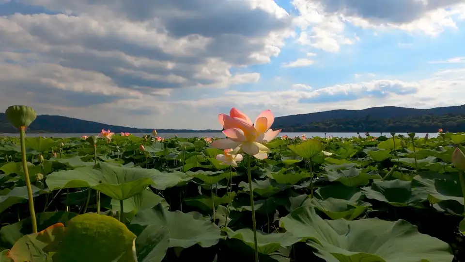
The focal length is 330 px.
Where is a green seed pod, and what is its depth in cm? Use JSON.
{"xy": [21, 115], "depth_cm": 93.0}
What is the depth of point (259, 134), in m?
1.061
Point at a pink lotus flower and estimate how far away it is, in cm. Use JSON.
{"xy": [246, 132], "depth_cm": 104.3}
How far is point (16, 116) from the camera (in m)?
0.924
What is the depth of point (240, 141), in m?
1.046
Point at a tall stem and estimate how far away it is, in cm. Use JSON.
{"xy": [27, 179], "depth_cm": 85.4}
